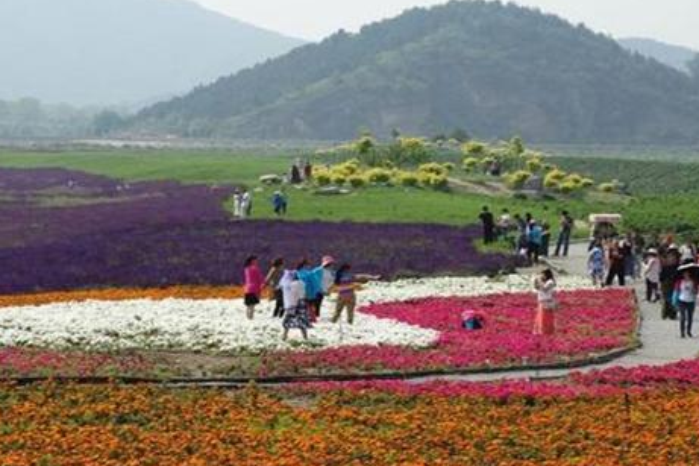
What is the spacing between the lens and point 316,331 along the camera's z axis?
3256cm

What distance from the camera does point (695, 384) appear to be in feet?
85.7

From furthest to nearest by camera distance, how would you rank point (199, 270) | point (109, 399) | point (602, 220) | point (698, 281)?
point (602, 220), point (199, 270), point (698, 281), point (109, 399)

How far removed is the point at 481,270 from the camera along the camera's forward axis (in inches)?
1872

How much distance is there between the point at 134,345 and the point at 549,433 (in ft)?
41.8

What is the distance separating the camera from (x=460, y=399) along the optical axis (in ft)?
79.9

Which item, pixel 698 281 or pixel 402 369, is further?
pixel 698 281

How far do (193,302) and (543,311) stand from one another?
11.0m

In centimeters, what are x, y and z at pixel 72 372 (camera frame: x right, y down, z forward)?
(-590, 297, 2686)

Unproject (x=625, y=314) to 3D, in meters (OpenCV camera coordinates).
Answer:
(7.89, 2.34, 36.44)

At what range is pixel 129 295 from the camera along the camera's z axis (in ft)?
133

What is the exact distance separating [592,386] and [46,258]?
29.5 metres

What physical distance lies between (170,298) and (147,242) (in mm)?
16018

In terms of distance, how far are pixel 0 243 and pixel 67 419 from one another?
37396 millimetres

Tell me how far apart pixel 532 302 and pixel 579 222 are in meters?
31.7

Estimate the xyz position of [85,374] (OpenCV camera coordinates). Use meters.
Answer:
(-5.59, 2.99, 26.74)

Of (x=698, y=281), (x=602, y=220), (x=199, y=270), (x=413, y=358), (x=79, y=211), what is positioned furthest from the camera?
(x=79, y=211)

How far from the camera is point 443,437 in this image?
2106 centimetres

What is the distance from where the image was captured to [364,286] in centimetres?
4366

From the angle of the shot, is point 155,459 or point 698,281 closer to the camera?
point 155,459

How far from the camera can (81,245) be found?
2174 inches

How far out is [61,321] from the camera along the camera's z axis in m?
33.7
